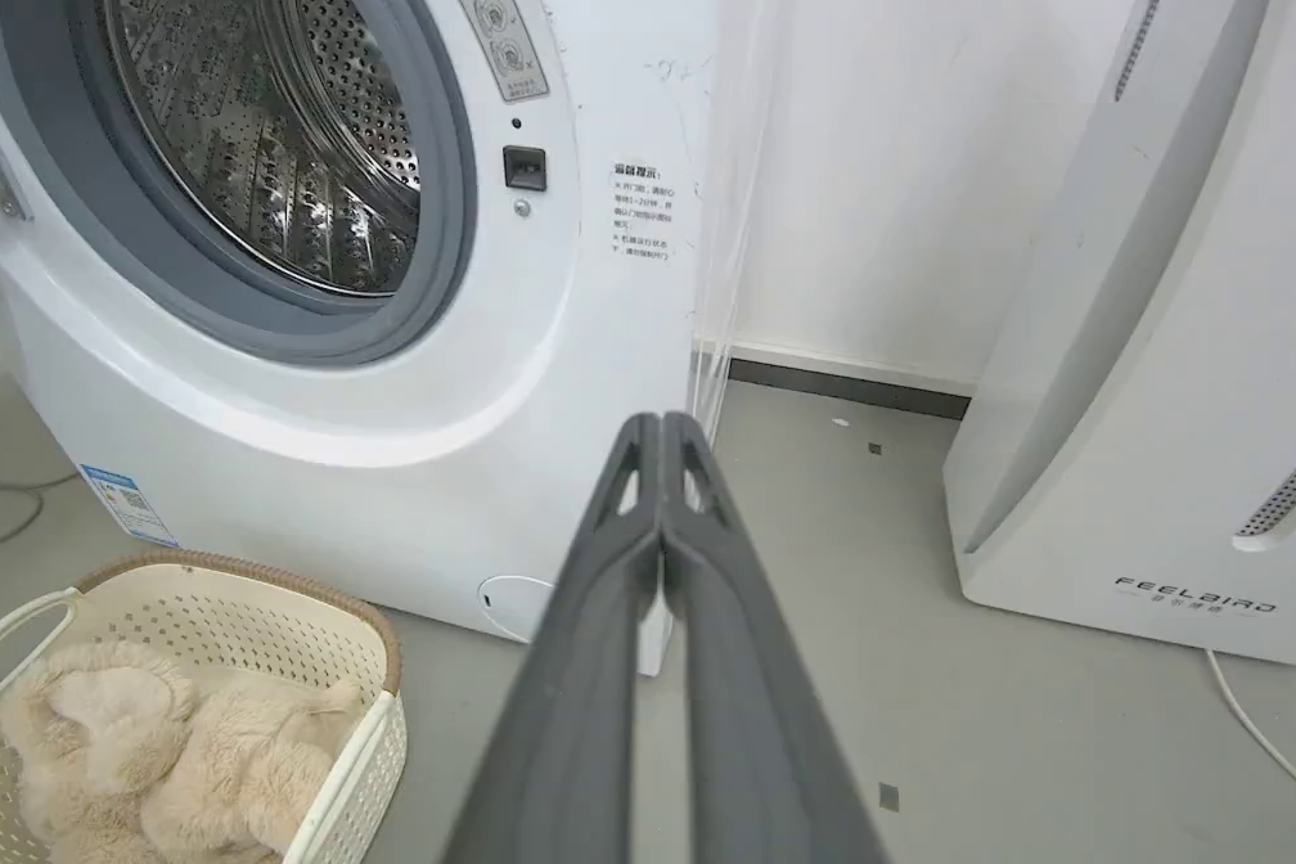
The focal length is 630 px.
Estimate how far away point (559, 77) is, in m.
0.301
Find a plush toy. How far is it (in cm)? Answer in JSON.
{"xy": [94, 711], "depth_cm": 42.5}
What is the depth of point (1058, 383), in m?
0.530
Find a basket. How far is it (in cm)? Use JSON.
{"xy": [225, 611], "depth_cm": 54.5}
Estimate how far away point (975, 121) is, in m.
0.693
